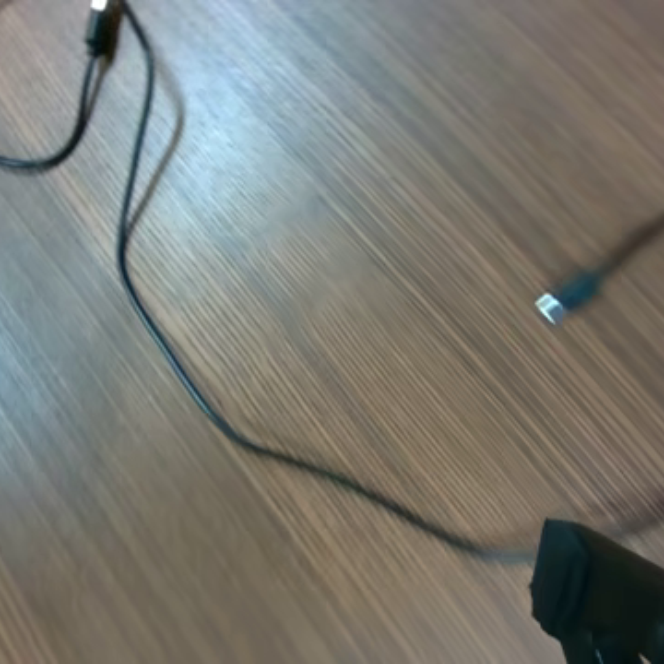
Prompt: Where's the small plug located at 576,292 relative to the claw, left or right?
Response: right

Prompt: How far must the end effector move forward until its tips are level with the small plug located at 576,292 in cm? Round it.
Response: 16

